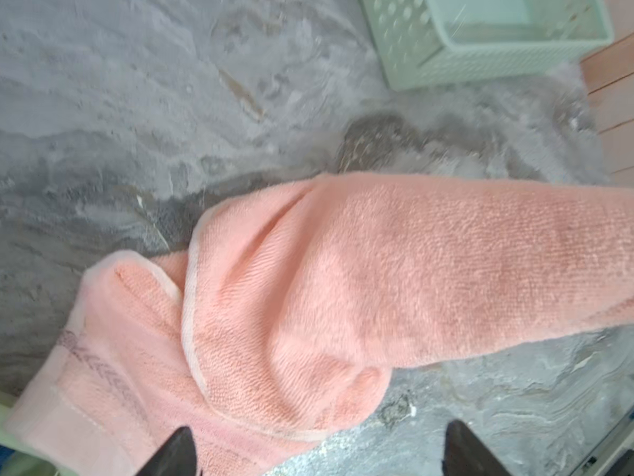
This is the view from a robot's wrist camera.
Lateral alignment with the pink towel at (x=335, y=279): which direction should the gripper move?
=> right
Does the gripper undershoot the pink towel at (x=335, y=279) with its fingertips when it advances 6 centimeters in its pointing direction?
=> yes
